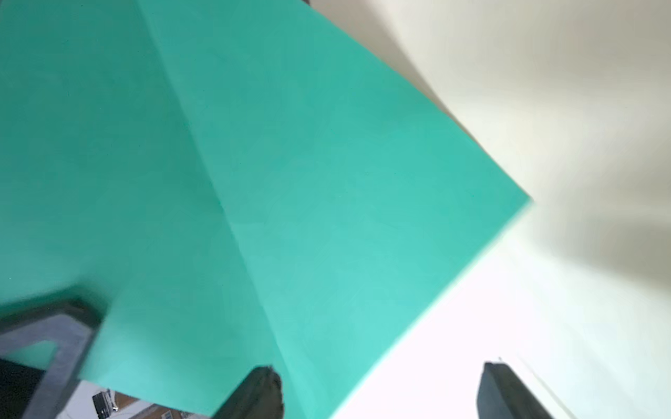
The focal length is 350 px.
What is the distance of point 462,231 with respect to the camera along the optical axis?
0.419 ft

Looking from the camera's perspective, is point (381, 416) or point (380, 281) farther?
point (381, 416)

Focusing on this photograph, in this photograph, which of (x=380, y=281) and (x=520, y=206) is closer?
(x=520, y=206)

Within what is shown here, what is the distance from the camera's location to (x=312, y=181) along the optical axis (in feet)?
0.427

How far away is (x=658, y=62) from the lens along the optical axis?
2.90 inches

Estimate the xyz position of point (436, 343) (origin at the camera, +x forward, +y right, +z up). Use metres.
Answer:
(0.157, 0.046, -0.055)

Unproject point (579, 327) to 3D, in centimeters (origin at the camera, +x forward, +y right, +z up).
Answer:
(10.5, 7.7, -3.5)

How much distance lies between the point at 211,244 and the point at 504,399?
0.336 feet

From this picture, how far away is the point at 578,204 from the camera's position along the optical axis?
96 millimetres

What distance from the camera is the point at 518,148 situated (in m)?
0.105

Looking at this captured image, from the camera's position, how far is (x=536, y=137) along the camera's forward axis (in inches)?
3.94

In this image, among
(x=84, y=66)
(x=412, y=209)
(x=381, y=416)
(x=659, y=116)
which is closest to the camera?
(x=659, y=116)

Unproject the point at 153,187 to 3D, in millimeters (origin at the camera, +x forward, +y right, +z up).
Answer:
(122, -58, 7)

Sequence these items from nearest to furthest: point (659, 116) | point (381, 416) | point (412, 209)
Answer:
point (659, 116)
point (412, 209)
point (381, 416)

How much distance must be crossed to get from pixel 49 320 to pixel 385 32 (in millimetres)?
145

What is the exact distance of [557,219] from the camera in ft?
0.333

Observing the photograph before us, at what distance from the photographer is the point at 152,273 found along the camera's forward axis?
0.133 meters

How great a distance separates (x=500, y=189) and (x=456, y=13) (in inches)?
2.23

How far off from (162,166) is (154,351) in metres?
0.066

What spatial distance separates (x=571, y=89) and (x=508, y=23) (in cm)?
2.7

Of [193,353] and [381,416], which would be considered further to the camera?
[381,416]

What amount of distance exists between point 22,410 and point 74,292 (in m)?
0.049

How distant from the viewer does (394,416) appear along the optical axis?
195mm
